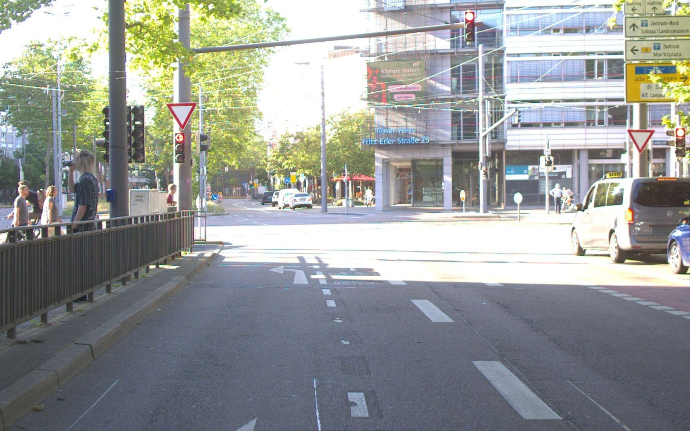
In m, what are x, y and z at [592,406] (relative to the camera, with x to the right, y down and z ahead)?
(1.80, 1.40, 8.88)

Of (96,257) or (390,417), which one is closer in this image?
(390,417)

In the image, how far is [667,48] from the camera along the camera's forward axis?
120 feet

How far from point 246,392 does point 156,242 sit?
11354 mm

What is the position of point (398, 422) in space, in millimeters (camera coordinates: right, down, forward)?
(369, 1399, 8217)

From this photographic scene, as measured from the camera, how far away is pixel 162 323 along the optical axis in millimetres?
13991

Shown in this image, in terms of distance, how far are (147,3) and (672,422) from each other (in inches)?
663

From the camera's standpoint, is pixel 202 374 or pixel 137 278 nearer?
pixel 202 374

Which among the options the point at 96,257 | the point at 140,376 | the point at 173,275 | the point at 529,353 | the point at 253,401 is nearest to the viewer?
the point at 253,401

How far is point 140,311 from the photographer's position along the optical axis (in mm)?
13977

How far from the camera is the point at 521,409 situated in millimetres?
8709

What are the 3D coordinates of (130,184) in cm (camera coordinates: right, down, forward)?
(-320, -40, 1860)

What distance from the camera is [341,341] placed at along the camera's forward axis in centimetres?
1246

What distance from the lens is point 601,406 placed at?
8915mm

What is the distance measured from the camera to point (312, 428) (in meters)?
7.99

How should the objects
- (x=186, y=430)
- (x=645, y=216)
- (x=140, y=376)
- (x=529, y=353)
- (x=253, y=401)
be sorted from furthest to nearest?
(x=645, y=216) > (x=529, y=353) > (x=140, y=376) > (x=253, y=401) > (x=186, y=430)

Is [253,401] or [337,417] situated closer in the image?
[337,417]

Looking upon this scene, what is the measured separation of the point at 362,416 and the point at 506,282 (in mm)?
12508

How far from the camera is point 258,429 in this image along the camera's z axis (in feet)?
26.0

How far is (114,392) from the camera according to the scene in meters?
9.35

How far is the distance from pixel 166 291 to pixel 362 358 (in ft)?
20.4

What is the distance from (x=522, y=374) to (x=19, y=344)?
4.25m

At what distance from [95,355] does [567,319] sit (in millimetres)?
6395
